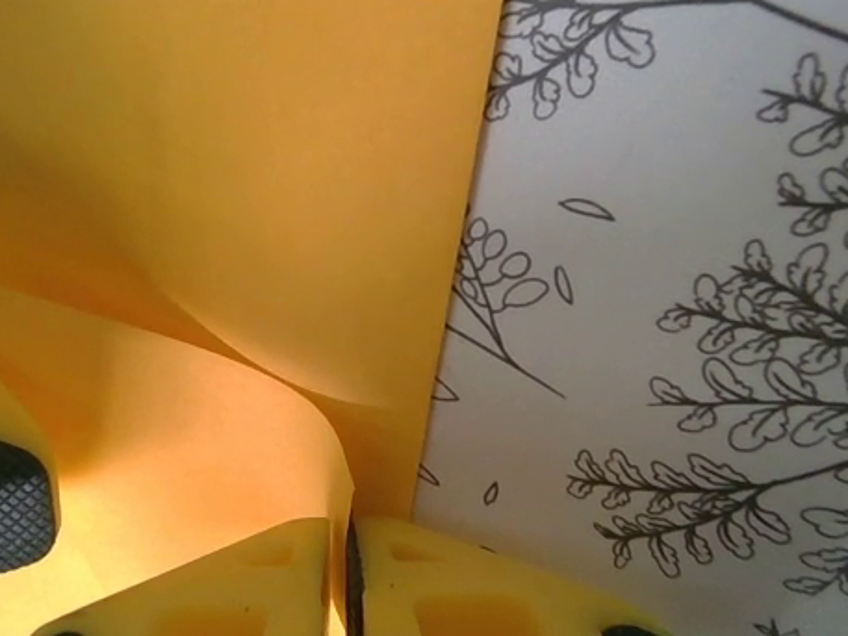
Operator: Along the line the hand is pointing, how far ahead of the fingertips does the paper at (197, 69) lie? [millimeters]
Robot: 18 millimeters from the fingertips.
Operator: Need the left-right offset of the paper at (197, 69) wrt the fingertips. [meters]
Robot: It's 0.017 meters to the left.
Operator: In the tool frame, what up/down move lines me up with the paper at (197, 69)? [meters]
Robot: Go 0.057 meters up.
